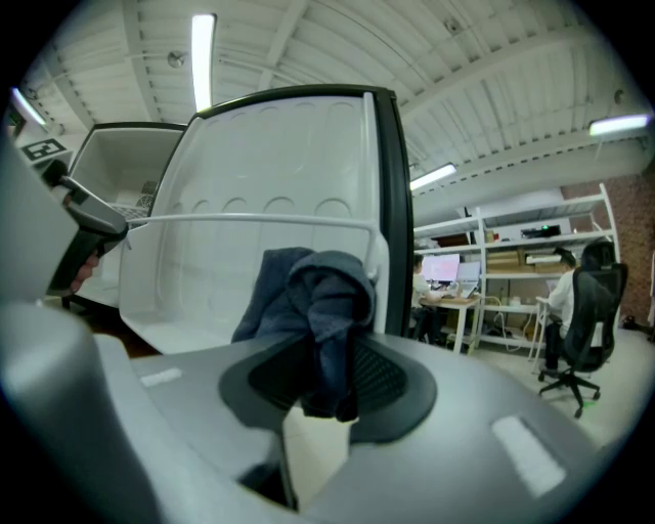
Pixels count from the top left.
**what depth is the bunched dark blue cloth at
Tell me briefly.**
It's about 0.100 metres away.

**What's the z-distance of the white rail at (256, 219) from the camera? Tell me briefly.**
Approximately 0.166 metres.

